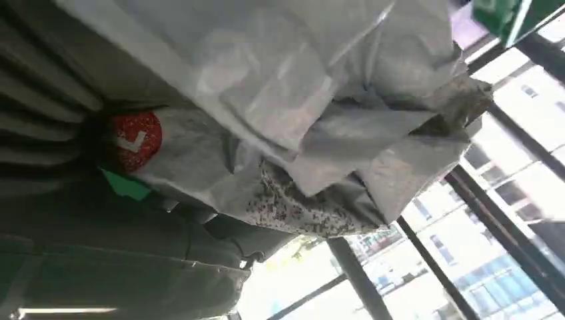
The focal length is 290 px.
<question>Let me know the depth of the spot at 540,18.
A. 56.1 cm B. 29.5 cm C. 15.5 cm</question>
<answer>A</answer>
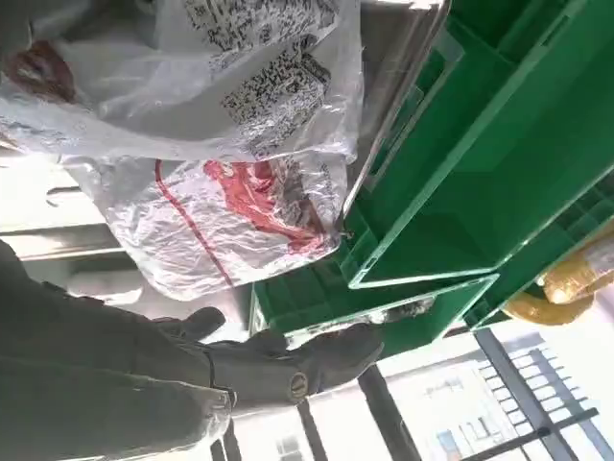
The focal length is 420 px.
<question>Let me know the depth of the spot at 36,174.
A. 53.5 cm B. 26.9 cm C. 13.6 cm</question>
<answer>B</answer>
